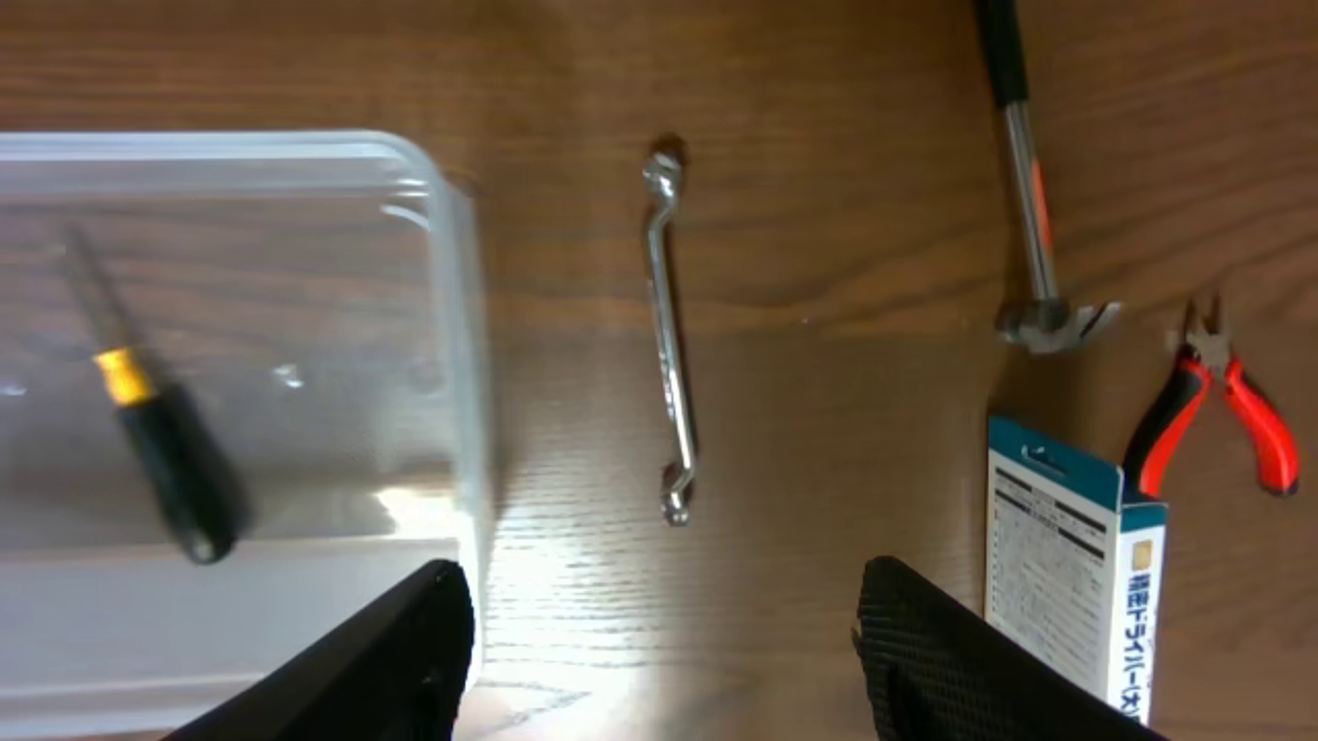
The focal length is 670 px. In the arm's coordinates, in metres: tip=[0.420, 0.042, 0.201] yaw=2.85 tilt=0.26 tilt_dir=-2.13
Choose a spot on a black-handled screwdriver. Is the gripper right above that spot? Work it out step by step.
Black-handled screwdriver: at (186, 466)
Where the gripper would land: (621, 364)
Gap right in the image ≈ -0.191 m
Gap up in the image ≈ -0.044 m
Image right, in the arm's axes = (cos(yaw), sin(yaw)) = (cos(2.85), sin(2.85)) = (-0.958, 0.287)
Image up, in the arm's axes = (-sin(yaw), cos(yaw)) = (-0.287, -0.958)
Move = gap right * image right + gap up * image up = -0.191 * (-0.958, 0.287) + (-0.044) * (-0.287, -0.958) = (0.196, -0.013) m
Target = tip + move = (0.420, 0.042) + (0.196, -0.013) = (0.616, 0.029) m
Distance to move = sqrt(0.196^2 + (-0.013)^2) = 0.196 m
Lined up (within 0.02 m)? 0.196 >= 0.02, so no
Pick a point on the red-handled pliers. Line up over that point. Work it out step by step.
Red-handled pliers: at (1205, 359)
Where the gripper would land: (621, 364)
Gap right in the image ≈ 0.272 m
Gap up in the image ≈ 0.004 m
Image right, in the arm's axes = (cos(yaw), sin(yaw)) = (cos(2.85), sin(2.85)) = (-0.958, 0.287)
Image up, in the arm's axes = (-sin(yaw), cos(yaw)) = (-0.287, -0.958)
Move = gap right * image right + gap up * image up = 0.272 * (-0.958, 0.287) + 0.004 * (-0.287, -0.958) = (-0.262, 0.074) m
Target = tip + move = (0.420, 0.042) + (-0.262, 0.074) = (0.158, 0.116) m
Distance to move = sqrt((-0.262)^2 + 0.074^2) = 0.272 m
Lined up to begin with (within 0.02 m)? 0.272 >= 0.02, so no
